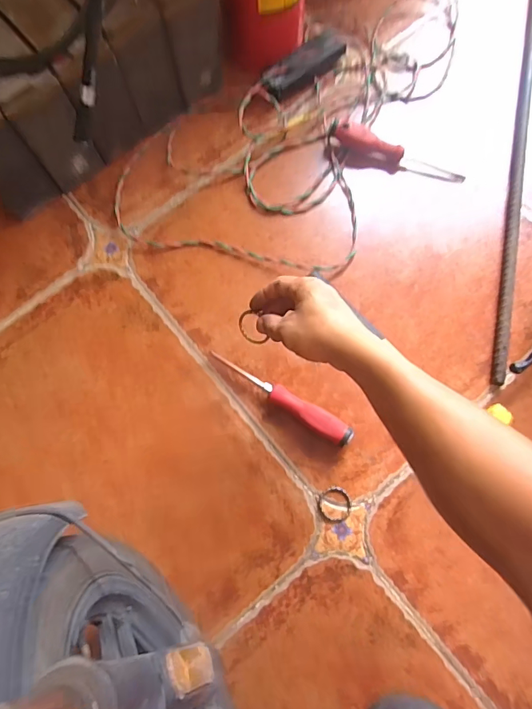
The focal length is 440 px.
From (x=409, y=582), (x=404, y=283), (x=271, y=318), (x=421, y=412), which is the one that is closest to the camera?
(x=421, y=412)

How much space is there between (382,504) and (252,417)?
0.636ft

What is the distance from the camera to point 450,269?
622 mm

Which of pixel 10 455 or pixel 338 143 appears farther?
pixel 338 143

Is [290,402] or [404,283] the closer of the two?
[290,402]

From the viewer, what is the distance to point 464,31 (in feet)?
2.298

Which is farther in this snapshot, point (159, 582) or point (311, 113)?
point (311, 113)

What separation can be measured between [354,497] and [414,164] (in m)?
0.489

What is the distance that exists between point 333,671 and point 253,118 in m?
0.759

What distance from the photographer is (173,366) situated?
59.3 cm

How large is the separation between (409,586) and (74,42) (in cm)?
74.9

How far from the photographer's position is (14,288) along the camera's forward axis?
62.9cm

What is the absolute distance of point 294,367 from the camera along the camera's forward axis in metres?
0.589

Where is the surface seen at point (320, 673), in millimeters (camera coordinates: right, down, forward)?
(61, 357, 498)

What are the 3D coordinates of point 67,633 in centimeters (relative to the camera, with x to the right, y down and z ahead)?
(-13.0, 18.2, 29.0)

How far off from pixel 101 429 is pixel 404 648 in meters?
0.442

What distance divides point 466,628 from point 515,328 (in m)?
0.373

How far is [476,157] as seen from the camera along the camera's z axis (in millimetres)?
668

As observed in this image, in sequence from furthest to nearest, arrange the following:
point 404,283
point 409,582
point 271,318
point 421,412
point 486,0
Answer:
point 486,0
point 404,283
point 409,582
point 271,318
point 421,412

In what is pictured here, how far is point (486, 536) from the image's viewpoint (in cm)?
29.7

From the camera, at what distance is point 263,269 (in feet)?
2.052

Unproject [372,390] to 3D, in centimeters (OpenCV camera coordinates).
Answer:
(9.0, 3.0, 37.6)

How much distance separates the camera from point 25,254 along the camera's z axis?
2.089ft
